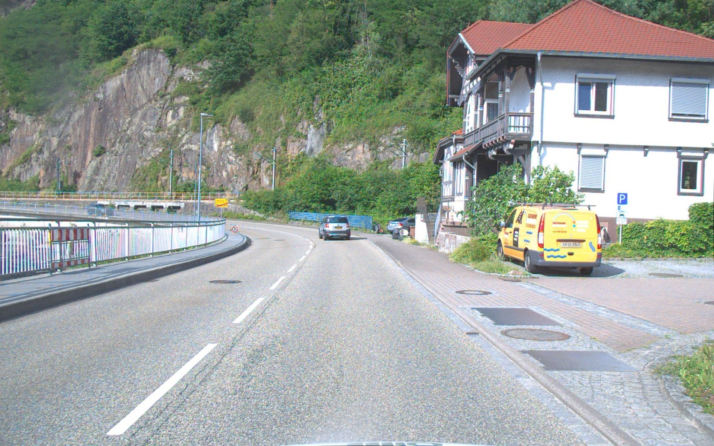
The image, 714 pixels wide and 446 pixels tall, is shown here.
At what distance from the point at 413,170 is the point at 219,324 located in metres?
53.5

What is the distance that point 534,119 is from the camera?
23766 millimetres

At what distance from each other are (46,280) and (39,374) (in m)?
7.56

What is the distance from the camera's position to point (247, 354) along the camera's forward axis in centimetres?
712

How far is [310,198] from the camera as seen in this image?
66.2 m

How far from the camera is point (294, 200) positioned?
2713 inches

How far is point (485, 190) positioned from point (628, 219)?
249 inches

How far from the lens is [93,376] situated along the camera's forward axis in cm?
599

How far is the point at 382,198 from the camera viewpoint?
5986cm

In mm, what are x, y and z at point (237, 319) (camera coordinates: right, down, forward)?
(-2007, 1527, 9649)

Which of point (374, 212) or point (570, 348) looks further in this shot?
point (374, 212)

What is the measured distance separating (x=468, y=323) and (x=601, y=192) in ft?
55.7

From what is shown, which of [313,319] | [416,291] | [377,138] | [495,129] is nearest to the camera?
[313,319]

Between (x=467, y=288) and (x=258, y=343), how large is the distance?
7.26 metres

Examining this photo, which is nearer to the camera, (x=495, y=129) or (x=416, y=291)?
(x=416, y=291)

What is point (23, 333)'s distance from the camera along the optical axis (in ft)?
26.6

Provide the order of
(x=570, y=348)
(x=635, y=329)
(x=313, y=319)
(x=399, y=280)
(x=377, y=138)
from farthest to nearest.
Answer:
1. (x=377, y=138)
2. (x=399, y=280)
3. (x=313, y=319)
4. (x=635, y=329)
5. (x=570, y=348)

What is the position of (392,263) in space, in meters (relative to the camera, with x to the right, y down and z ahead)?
(1.07, 1.53, 21.75)

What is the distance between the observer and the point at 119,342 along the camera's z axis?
7.64 meters

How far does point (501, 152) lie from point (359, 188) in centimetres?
3563

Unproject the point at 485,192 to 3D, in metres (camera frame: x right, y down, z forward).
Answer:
(4.75, -0.99, 23.22)

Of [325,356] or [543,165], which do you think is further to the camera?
[543,165]

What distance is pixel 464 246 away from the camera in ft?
70.5
